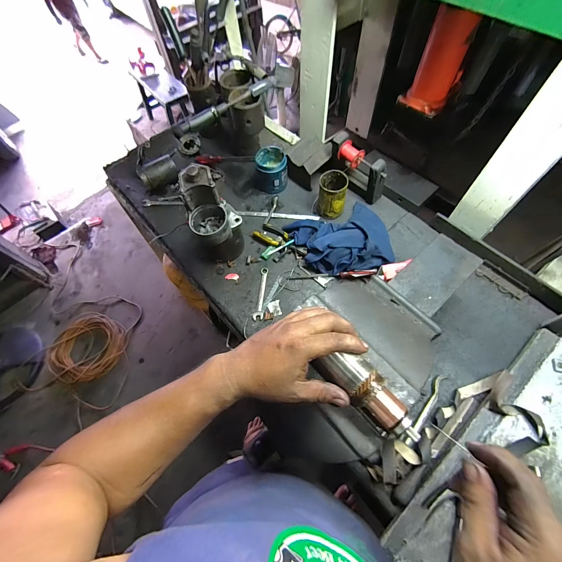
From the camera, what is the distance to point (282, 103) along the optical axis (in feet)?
6.962

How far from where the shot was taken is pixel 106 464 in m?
0.304

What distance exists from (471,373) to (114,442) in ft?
2.206

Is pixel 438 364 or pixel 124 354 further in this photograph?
pixel 124 354

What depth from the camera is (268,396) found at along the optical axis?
0.331m

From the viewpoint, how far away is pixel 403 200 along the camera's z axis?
1062 mm

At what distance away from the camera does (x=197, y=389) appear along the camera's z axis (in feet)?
1.096

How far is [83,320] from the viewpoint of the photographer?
1618 millimetres

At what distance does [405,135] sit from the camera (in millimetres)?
1370

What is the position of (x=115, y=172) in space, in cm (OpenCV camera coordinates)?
(-55.6, -36.5, 96.6)

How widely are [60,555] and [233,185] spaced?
87.8cm

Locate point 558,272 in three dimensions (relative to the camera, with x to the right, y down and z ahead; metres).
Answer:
(0.768, -0.024, 0.795)

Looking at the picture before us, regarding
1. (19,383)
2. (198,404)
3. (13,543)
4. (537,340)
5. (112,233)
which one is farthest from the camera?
(112,233)

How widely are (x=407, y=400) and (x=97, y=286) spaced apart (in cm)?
184.7

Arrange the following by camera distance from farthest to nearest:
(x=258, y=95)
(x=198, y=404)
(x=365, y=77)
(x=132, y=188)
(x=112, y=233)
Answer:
(x=112, y=233)
(x=365, y=77)
(x=132, y=188)
(x=258, y=95)
(x=198, y=404)

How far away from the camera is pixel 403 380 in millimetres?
373

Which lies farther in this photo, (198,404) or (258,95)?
(258,95)

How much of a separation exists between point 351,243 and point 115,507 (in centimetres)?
61.4

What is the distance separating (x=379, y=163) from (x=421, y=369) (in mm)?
534

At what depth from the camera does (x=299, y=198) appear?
87.7 centimetres

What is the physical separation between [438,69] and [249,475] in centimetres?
102.6

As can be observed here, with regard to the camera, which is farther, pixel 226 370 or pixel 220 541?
pixel 226 370

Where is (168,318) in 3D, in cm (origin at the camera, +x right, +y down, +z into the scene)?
(-62.9, 21.1, 160.6)
